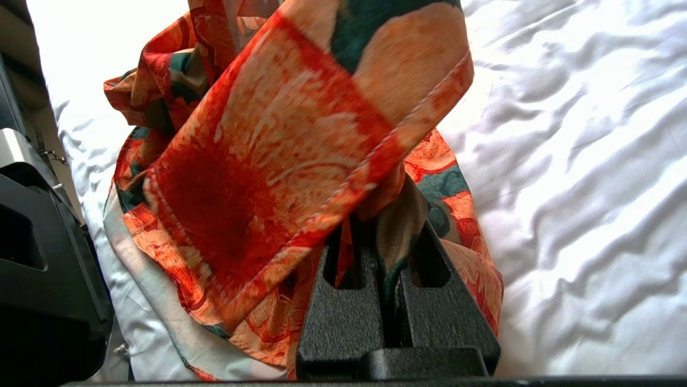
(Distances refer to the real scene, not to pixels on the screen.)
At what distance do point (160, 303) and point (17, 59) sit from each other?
124.0 centimetres

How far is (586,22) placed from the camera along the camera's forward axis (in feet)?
1.173

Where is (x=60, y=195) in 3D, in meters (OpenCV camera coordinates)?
(-0.350, 0.002, 0.420)

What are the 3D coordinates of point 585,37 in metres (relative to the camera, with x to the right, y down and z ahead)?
(0.249, -0.162, 0.353)

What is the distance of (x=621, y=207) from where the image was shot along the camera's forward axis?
0.978 ft

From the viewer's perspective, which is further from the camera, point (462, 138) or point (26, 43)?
point (26, 43)

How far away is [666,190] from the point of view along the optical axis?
29.5cm

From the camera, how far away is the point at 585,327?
27.5 cm

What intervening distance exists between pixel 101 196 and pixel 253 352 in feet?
0.854

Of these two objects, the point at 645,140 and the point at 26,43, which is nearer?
the point at 645,140

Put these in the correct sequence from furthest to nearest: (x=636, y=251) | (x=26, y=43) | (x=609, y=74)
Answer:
(x=26, y=43) → (x=609, y=74) → (x=636, y=251)

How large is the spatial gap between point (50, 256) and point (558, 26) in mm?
569

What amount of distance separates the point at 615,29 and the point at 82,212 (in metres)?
0.638

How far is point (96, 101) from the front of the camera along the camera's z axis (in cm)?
43.5

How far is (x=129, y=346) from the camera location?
0.362 metres

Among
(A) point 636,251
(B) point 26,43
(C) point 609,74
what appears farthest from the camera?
(B) point 26,43

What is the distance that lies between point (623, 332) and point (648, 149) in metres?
0.164

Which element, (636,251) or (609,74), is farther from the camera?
(609,74)

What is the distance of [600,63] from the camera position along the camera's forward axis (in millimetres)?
342

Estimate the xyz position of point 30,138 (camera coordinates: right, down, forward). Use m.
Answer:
(-0.394, -0.070, 0.426)

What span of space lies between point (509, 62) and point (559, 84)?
0.053m

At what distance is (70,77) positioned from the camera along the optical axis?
45.8 cm

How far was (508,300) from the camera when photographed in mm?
293
